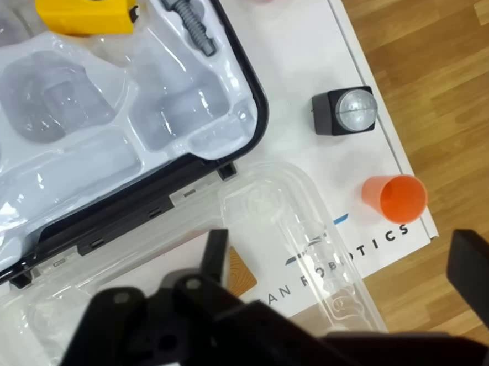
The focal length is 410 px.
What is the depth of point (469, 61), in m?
0.49
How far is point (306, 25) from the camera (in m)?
0.35
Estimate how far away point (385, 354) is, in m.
0.09
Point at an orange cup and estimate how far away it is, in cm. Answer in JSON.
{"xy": [394, 194], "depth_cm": 33.2}
